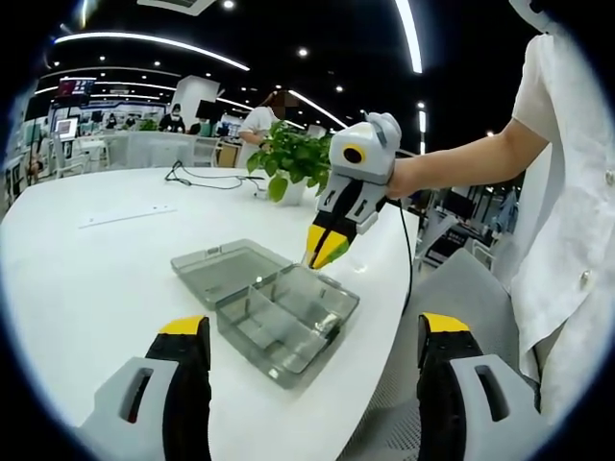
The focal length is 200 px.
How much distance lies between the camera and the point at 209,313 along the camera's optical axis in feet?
0.72

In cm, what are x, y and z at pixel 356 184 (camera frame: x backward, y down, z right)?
(-25.7, -5.8, 5.8)

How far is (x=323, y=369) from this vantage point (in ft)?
0.64

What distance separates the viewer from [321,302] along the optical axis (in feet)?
0.98

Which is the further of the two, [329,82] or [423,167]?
[329,82]

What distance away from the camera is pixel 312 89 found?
4.10 m

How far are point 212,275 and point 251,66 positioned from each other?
497.1 cm

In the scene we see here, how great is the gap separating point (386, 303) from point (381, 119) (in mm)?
314

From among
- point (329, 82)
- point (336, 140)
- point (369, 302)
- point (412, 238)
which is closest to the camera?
point (336, 140)

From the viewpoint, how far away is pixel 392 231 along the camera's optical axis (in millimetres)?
848

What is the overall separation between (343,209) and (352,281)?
7.65 inches

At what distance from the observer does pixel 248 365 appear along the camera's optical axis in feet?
0.57

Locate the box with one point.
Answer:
(280, 360)

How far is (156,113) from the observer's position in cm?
371.7

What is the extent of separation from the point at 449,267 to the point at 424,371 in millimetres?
347

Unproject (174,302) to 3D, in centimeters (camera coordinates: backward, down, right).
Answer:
(-21.0, 9.6, -18.2)

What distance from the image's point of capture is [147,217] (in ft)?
1.20

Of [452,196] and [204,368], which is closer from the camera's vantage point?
[204,368]
